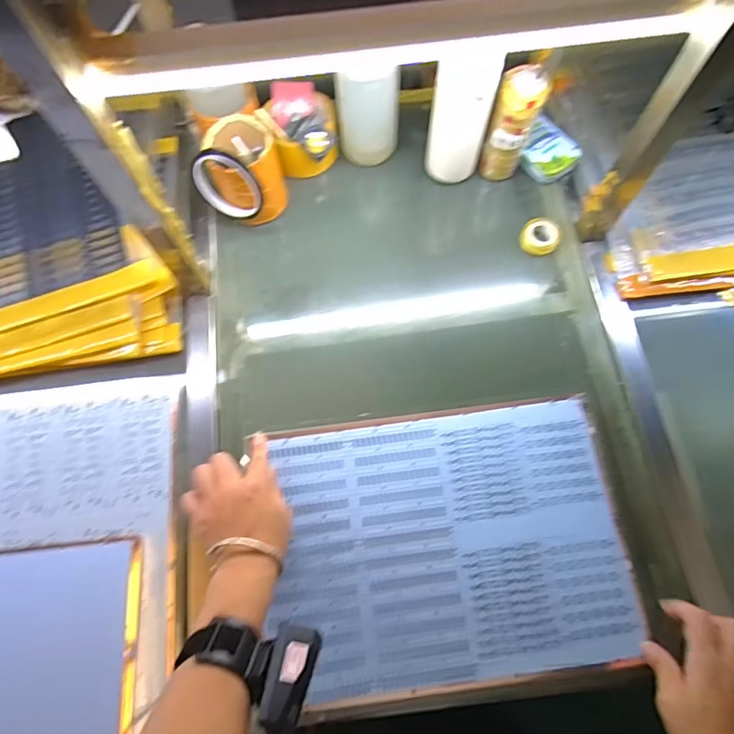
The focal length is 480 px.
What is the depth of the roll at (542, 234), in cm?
61.3
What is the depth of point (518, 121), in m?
0.568
